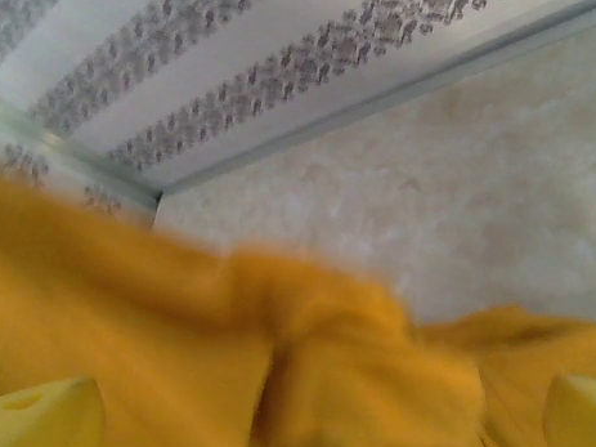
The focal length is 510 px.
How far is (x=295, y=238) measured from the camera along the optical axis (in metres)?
0.59

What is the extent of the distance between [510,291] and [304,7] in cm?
35.4

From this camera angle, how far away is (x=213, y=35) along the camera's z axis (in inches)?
23.20

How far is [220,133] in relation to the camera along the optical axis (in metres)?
0.76

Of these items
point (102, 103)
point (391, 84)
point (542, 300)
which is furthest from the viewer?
point (102, 103)

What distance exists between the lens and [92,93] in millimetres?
721

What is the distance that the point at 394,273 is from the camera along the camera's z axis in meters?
0.47

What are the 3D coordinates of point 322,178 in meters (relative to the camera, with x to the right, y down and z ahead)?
(0.030, -0.054, 0.607)

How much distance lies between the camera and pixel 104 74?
680 mm

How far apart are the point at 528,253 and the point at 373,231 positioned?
0.532 feet

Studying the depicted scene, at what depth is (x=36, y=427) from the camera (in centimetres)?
7.6

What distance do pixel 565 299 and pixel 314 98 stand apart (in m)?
0.41

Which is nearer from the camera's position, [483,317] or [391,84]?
[483,317]

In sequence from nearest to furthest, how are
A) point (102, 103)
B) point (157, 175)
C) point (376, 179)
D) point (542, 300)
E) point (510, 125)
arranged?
point (542, 300), point (510, 125), point (376, 179), point (102, 103), point (157, 175)

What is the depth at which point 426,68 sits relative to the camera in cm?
56.3

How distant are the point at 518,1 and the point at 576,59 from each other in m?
0.09

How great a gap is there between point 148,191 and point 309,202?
1.444 ft

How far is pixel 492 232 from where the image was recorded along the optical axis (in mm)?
420

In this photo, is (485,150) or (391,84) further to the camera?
(391,84)

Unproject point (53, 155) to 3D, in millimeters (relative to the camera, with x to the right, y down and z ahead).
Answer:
(-397, -111, 835)

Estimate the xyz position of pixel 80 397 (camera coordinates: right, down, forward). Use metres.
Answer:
(-0.037, 0.030, 0.088)

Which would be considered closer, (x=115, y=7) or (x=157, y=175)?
(x=115, y=7)

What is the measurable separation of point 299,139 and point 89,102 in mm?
319
